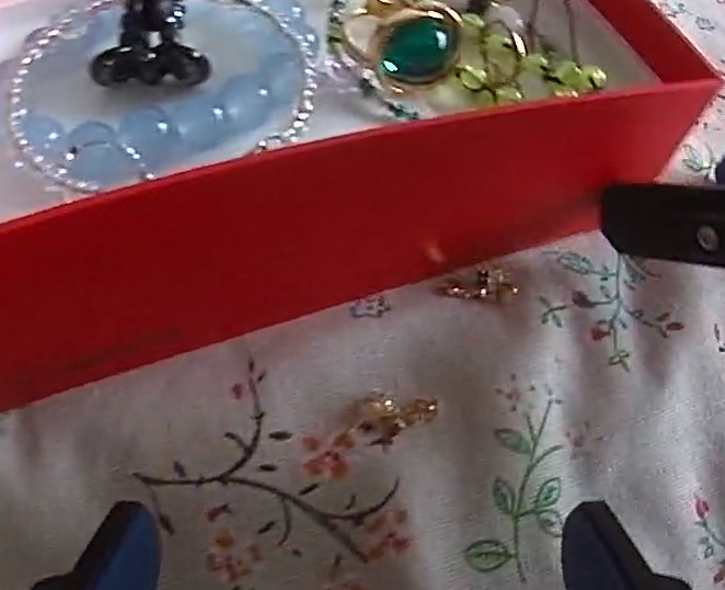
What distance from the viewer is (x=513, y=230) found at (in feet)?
0.51

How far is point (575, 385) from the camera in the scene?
156mm

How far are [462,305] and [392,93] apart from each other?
52mm

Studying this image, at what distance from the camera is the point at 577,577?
100 millimetres

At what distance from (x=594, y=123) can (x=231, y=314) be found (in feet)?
0.28

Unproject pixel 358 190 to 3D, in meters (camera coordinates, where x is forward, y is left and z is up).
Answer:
(0.118, 0.001, 0.019)

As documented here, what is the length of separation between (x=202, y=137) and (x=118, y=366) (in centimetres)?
5.1

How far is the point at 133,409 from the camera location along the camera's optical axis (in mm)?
135

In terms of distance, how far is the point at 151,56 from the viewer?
12.8cm

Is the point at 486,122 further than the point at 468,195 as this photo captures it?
No

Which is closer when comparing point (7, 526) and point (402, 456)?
point (7, 526)

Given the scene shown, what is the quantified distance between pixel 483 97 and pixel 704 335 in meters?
0.09

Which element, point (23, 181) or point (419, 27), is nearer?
point (23, 181)

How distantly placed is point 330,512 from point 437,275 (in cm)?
6.2

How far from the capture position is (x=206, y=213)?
0.354 feet

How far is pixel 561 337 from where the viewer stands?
0.16 meters

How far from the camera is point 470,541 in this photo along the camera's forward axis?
0.13 m

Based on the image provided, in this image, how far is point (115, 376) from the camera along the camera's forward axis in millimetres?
137

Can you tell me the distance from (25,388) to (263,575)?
62 mm

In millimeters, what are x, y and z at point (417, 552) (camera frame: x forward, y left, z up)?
(131, -11, -52)

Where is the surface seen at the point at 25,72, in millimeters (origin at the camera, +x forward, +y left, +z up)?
(123, 70, 47)
